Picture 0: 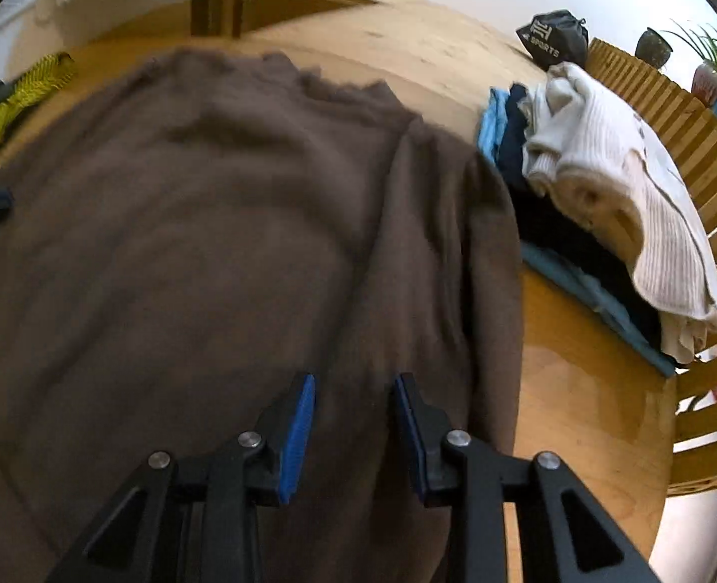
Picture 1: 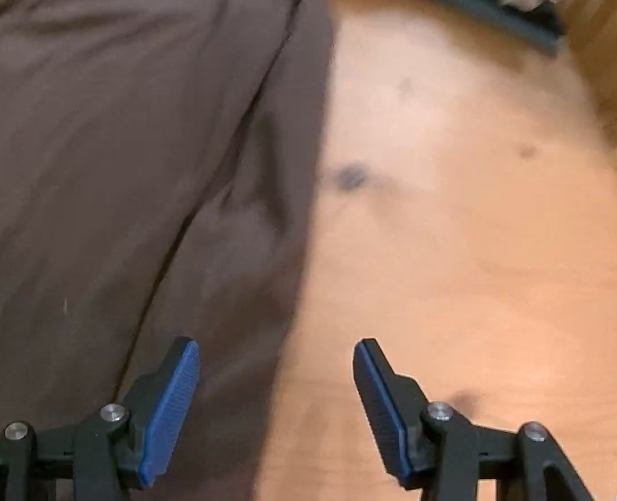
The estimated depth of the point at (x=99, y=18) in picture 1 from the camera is 8.2 in.
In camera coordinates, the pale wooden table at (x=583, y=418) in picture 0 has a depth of 6.2 in.
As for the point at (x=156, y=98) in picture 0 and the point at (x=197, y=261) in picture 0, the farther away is the point at (x=156, y=98) in picture 0.
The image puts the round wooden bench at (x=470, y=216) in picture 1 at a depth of 7.5 in.
